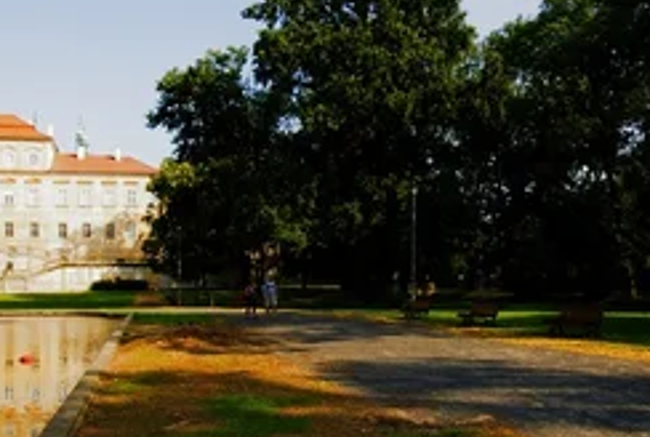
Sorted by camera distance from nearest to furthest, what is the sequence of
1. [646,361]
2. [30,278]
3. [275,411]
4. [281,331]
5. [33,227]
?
[275,411]
[646,361]
[281,331]
[30,278]
[33,227]

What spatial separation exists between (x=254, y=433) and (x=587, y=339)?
1400cm

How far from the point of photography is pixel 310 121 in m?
37.3

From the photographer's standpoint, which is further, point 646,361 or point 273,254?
point 273,254

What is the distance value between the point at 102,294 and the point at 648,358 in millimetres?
47207

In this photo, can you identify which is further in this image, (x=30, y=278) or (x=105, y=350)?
(x=30, y=278)

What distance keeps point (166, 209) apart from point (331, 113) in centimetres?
1456

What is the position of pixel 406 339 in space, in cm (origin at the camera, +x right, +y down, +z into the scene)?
(202, 302, 2086)

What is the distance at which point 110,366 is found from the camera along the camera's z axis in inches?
601

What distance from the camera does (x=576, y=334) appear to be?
21.7m

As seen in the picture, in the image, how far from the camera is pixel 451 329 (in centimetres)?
2436

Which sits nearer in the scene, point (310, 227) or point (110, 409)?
point (110, 409)

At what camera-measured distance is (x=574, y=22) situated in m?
45.2

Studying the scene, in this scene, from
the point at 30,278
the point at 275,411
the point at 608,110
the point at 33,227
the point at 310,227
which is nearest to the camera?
the point at 275,411

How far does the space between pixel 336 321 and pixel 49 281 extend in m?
41.4

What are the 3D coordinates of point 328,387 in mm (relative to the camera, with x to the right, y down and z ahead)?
(59, 2513, 12396)

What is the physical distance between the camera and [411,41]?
38912 millimetres

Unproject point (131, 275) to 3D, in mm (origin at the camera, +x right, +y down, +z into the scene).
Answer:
(-15453, 4619, 67303)

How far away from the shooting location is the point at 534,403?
35.8 ft

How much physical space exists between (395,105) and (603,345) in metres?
20.0

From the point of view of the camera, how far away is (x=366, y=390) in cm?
1217

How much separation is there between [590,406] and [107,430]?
595 cm

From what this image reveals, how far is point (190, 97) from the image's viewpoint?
45050 mm
